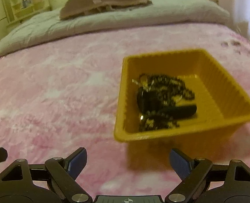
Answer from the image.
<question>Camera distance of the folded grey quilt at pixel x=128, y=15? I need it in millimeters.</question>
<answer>Approx. 737 mm.</answer>
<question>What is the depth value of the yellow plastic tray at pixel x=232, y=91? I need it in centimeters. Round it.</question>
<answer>Approx. 24 cm.</answer>
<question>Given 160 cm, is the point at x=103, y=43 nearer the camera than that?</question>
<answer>Yes.</answer>
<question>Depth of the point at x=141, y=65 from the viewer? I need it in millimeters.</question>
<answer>Approx. 398 mm.</answer>
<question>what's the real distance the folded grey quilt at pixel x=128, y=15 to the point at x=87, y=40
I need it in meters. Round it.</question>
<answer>Approx. 0.24 m.</answer>
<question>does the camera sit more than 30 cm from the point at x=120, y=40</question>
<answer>Yes.</answer>
